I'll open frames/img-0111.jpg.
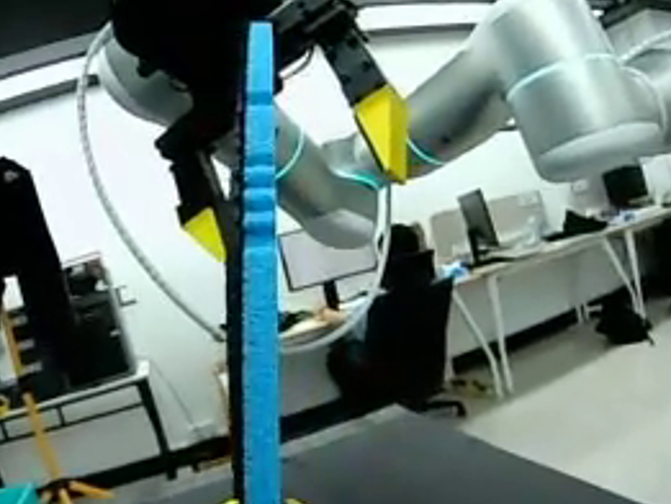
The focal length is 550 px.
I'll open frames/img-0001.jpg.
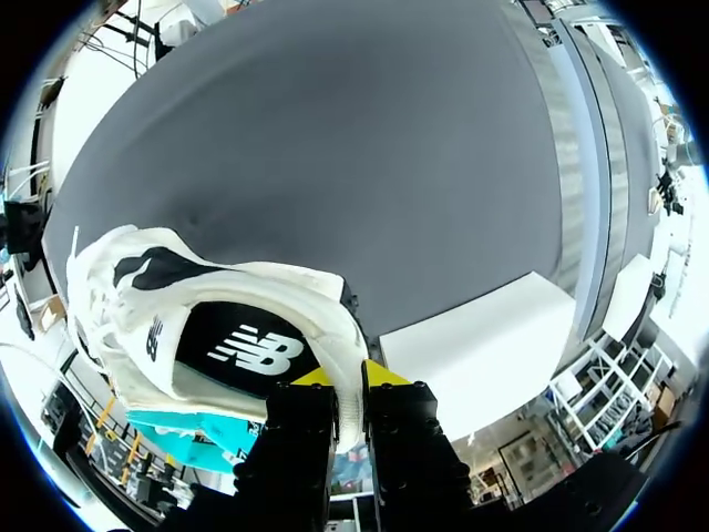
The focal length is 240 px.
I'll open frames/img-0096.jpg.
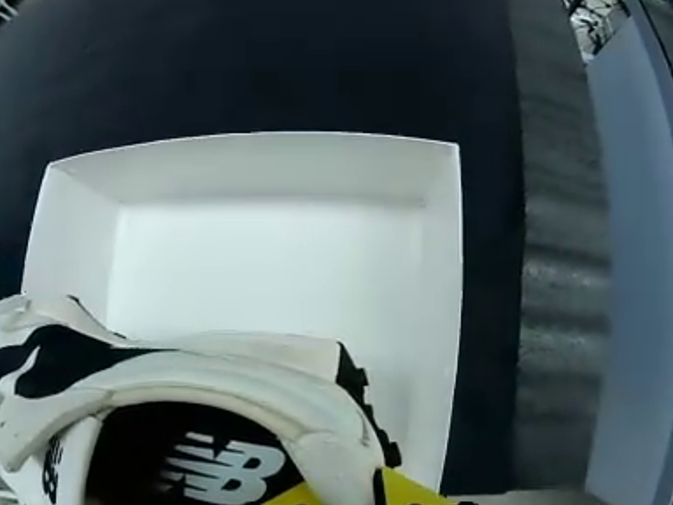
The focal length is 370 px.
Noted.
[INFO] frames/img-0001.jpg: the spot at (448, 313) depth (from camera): 0.41 m
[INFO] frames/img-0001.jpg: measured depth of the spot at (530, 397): 0.40 m
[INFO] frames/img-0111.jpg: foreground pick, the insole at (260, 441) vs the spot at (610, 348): the insole at (260, 441)
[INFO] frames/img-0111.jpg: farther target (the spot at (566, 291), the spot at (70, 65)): the spot at (566, 291)
